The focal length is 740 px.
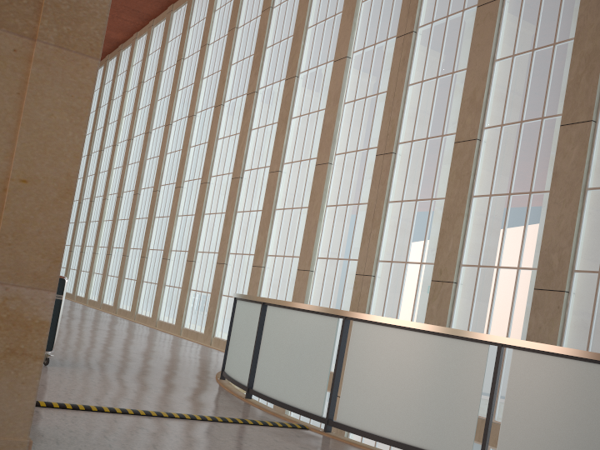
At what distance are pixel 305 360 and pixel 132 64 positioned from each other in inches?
1577

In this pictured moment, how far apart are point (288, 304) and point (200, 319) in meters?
19.4

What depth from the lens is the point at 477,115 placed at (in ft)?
59.7

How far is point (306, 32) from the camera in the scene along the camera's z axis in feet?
89.6

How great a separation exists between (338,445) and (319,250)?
1402cm

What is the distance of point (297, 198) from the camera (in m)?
25.4

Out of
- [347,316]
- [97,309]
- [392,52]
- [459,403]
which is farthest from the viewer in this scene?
[97,309]

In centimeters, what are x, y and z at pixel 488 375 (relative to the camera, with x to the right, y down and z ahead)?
(417, 333, 1622)

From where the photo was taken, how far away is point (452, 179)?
18479 millimetres

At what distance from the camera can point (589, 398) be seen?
8312mm

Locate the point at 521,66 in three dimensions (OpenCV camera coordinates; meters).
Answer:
(5.12, -3.66, 17.50)

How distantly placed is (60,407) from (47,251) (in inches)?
125

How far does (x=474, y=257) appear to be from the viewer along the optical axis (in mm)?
17413

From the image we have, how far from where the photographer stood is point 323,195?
77.8ft

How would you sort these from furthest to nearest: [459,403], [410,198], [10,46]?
[410,198] → [459,403] → [10,46]

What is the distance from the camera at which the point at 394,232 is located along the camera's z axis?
20.3 metres

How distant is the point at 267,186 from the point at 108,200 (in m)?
22.1

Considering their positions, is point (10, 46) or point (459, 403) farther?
point (459, 403)

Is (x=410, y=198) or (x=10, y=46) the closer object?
(x=10, y=46)

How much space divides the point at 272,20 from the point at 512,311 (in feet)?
60.2

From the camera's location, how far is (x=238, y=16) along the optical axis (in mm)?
33238

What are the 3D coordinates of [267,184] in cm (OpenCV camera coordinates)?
(-118, -147, 2723)

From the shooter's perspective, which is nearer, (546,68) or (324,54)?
(546,68)
